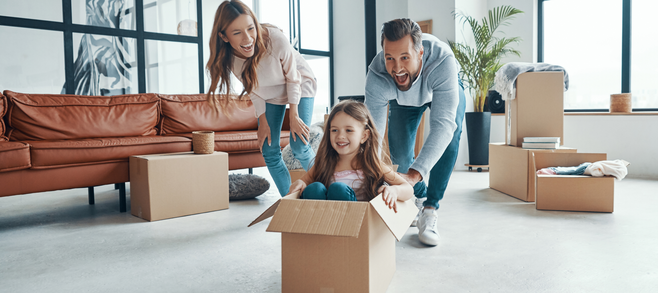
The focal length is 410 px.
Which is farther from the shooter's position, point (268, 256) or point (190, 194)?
point (190, 194)

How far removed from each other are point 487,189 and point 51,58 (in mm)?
4044

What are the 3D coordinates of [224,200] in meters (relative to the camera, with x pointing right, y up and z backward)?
(-0.62, -0.32, -2.43)

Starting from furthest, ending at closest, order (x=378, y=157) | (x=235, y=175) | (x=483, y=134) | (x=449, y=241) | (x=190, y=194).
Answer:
(x=483, y=134)
(x=235, y=175)
(x=190, y=194)
(x=449, y=241)
(x=378, y=157)

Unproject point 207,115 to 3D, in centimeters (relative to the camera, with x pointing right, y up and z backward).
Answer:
(-95, 24, -324)

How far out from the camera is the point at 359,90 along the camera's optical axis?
5.74m

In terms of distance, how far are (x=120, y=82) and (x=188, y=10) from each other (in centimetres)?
115

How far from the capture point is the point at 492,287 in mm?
1248

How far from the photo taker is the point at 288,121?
3396 millimetres

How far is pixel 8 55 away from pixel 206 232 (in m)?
3.13

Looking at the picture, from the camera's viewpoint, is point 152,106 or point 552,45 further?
point 552,45

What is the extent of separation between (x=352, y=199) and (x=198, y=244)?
85 cm

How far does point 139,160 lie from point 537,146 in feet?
7.87

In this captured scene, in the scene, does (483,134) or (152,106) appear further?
(483,134)

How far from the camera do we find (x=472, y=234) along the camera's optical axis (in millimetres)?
1823

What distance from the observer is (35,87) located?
383 cm

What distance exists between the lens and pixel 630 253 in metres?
1.54

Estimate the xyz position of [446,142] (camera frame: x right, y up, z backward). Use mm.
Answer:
(415, 13, -1456)

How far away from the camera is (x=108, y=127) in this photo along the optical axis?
8.94 feet

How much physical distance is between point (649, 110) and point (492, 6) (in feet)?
5.91

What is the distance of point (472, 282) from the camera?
1291 mm

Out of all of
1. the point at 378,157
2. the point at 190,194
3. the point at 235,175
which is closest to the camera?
the point at 378,157

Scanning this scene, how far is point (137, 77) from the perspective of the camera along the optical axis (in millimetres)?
4398
